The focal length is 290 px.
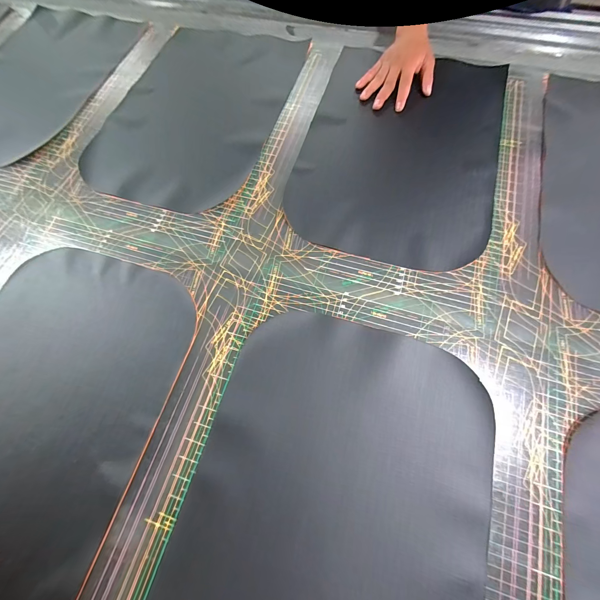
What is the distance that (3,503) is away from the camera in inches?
13.42

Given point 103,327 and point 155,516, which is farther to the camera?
point 103,327

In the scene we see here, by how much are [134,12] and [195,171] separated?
1.615 ft

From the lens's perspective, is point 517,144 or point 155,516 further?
point 517,144

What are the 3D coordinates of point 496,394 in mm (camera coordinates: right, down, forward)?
(240, 116, 348)

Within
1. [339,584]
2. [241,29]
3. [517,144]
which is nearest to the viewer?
[339,584]

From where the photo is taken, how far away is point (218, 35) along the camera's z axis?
63.6 centimetres

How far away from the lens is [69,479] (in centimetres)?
35.0

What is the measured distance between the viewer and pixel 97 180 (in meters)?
0.490

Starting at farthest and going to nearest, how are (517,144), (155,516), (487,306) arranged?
(517,144)
(487,306)
(155,516)

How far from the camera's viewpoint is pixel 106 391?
379 mm

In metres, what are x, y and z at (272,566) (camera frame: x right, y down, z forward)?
(-0.030, 0.284, 0.304)

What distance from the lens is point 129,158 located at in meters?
0.504

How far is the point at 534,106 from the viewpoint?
0.513 metres

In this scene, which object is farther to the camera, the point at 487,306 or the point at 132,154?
the point at 132,154

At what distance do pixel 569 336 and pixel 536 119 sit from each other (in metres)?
0.397

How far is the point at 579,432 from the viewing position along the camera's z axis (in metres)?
0.331

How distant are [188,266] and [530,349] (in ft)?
1.592

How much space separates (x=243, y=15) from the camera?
65.0 cm

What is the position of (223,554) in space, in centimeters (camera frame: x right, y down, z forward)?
(-8.3, 27.5, 30.7)

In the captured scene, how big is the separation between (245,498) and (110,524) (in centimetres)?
15.8

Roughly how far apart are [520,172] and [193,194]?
1.773ft

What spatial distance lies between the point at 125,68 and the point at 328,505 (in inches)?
33.79
